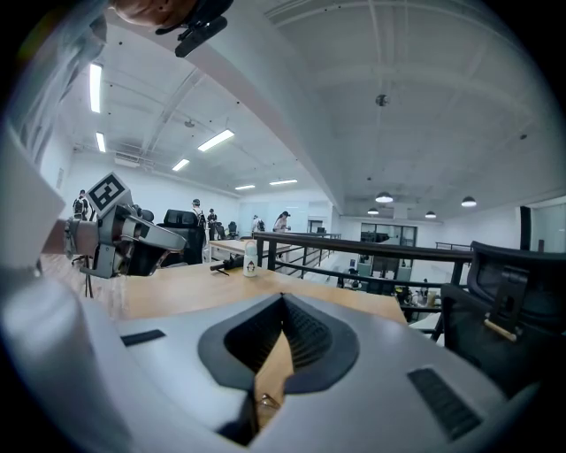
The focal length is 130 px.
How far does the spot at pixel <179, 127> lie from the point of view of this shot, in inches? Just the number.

100.5

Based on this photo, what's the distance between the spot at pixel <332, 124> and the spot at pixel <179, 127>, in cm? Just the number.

397.4

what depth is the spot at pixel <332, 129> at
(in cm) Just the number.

259.5

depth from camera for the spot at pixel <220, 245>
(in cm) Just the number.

180.3

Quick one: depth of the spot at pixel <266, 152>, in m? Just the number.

4.140

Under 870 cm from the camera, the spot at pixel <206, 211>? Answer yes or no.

Yes.

